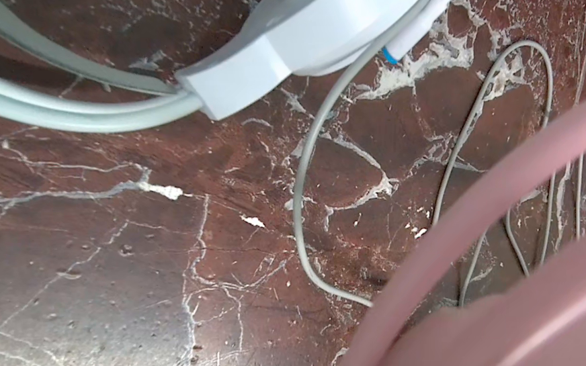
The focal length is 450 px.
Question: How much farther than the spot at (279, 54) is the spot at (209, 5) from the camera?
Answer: Around 0.045 metres.

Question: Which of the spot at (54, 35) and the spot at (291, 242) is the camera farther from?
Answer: The spot at (291, 242).

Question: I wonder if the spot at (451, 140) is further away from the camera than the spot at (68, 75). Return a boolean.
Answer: True

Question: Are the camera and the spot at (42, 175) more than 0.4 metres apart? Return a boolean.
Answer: False

